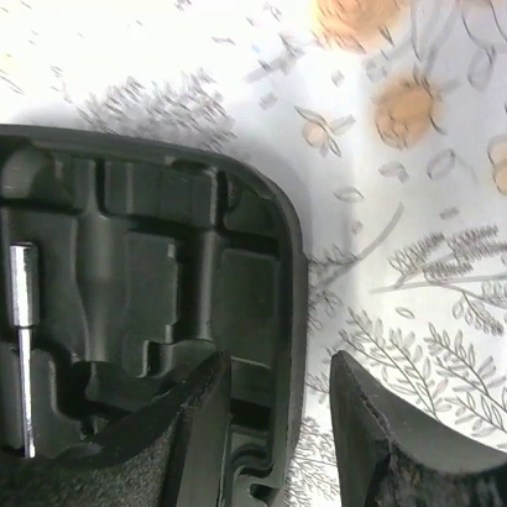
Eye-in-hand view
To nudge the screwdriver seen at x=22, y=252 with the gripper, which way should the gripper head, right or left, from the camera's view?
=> left
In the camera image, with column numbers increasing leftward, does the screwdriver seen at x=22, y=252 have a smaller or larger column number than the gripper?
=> larger
